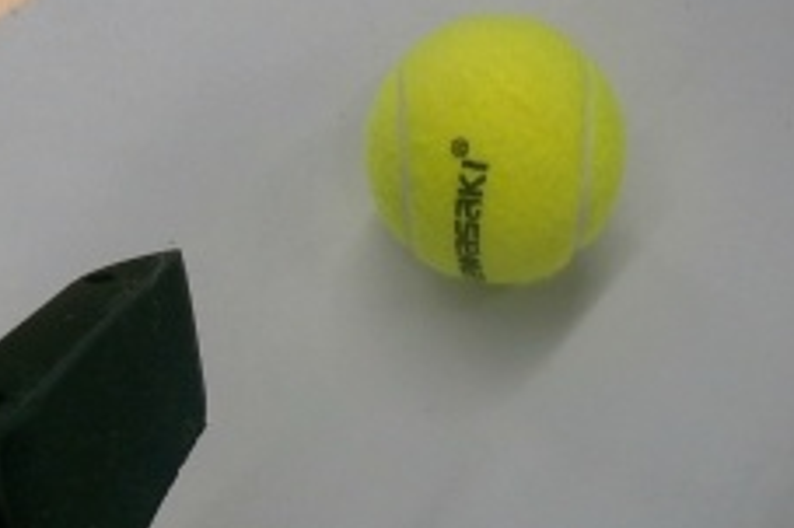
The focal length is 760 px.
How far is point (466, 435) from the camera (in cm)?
19.9
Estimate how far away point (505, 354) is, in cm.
20.8
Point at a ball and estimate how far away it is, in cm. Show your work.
Position in the image: (494, 148)
Edges: (496, 15), (496, 281)
Span in pixels = 281 − 15 = 266 px
True span ≈ 6.2 cm
Depth = focal length × true span ÷ span in pixels = 760 × 6.2 ÷ 266 = 17.7 cm
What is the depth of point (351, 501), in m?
0.191
